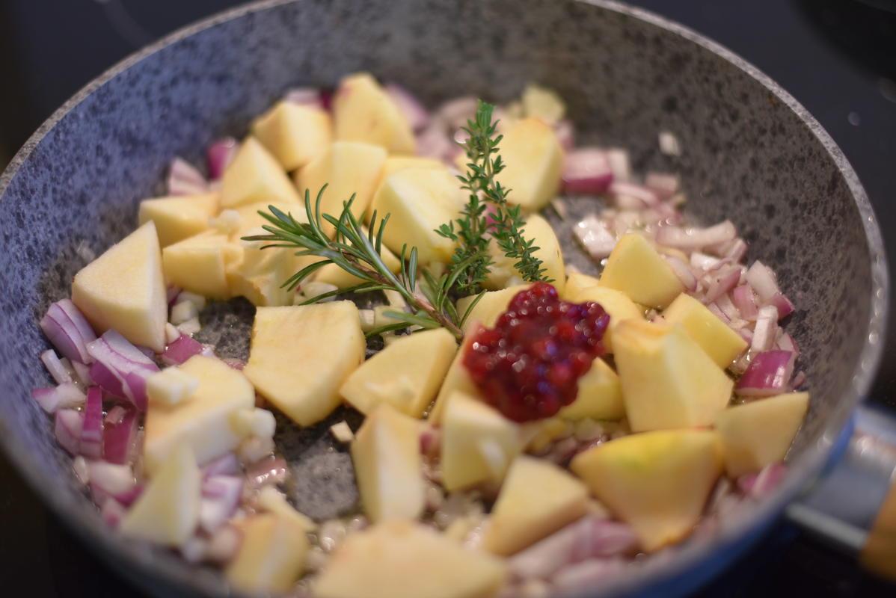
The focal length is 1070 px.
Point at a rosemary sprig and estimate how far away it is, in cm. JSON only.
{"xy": [354, 259], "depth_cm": 32.8}
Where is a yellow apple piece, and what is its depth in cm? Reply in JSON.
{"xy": [654, 480], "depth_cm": 27.0}
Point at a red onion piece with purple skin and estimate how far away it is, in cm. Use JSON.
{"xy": [68, 330], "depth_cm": 31.1}
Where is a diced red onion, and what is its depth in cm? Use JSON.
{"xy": [696, 235], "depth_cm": 35.4}
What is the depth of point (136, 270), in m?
0.319
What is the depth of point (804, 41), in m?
0.438
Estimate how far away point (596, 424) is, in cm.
29.9
